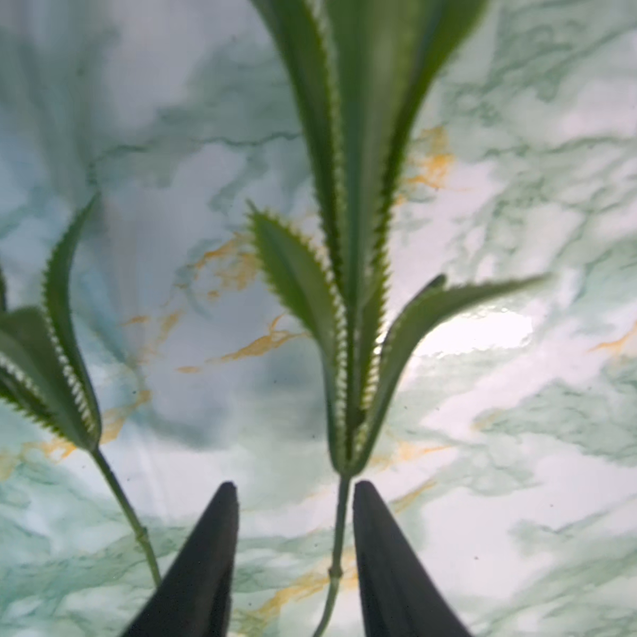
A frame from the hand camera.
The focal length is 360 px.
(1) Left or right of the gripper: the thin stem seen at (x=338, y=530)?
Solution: From what I can see, right.
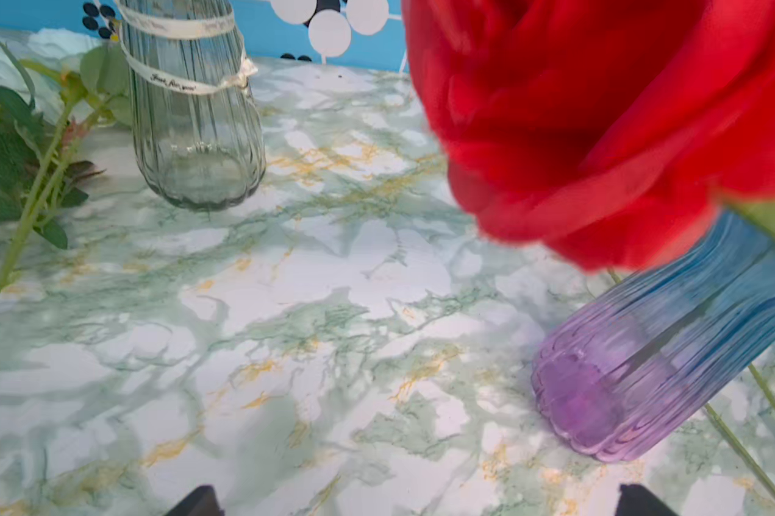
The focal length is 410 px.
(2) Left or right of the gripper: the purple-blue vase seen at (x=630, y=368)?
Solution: From what I can see, right.
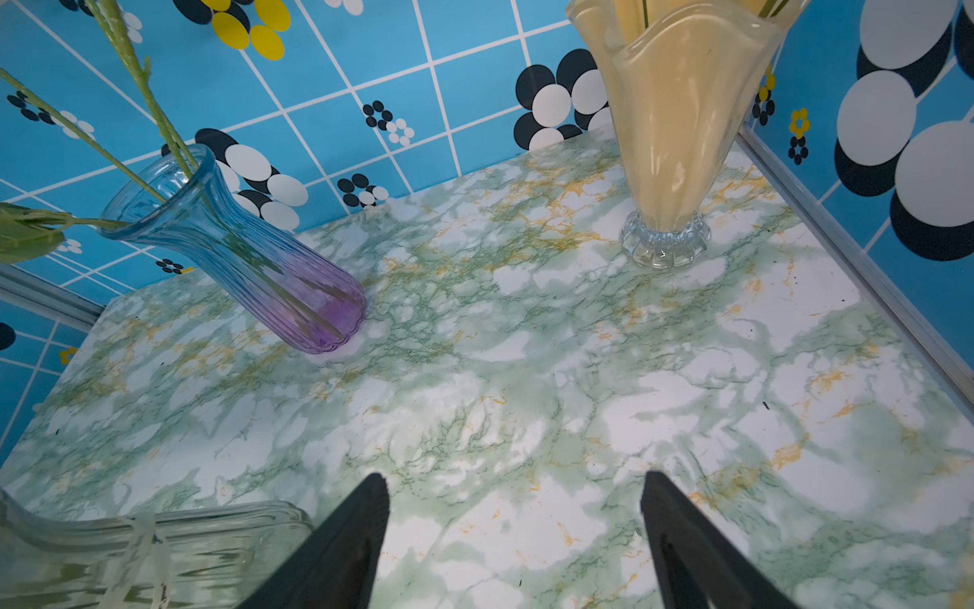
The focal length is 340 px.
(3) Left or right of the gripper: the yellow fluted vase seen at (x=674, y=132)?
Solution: From what I can see, right.
